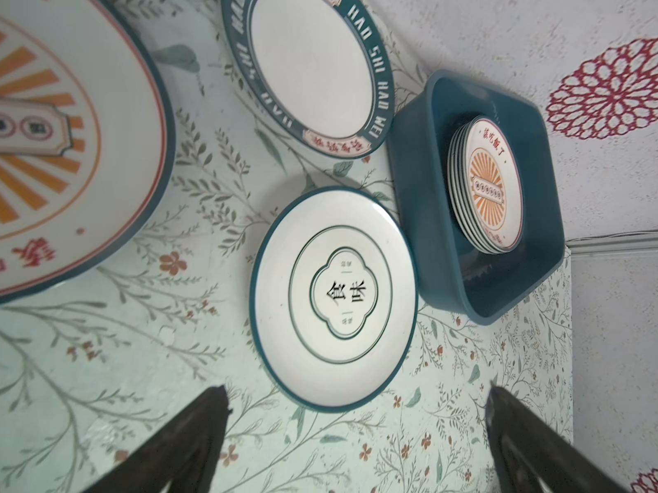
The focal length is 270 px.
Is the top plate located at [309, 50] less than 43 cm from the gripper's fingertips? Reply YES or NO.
YES.

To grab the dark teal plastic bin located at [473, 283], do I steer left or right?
The dark teal plastic bin located at [473, 283]? right.

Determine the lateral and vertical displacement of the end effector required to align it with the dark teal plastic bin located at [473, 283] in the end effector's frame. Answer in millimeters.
Shift 167 mm right and 128 mm down.

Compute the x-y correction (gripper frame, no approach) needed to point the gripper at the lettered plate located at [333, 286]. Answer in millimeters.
It's 18 mm left and 59 mm down.

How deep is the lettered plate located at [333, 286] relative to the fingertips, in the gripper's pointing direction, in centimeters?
Close to 15.0 cm.

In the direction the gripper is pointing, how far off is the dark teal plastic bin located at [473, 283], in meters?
Looks like 0.254 m.

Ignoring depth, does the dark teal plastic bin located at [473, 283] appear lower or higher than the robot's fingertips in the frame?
In the frame, the dark teal plastic bin located at [473, 283] appears higher than the robot's fingertips.

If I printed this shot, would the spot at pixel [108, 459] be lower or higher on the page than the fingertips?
The spot at pixel [108, 459] is lower in the shot.

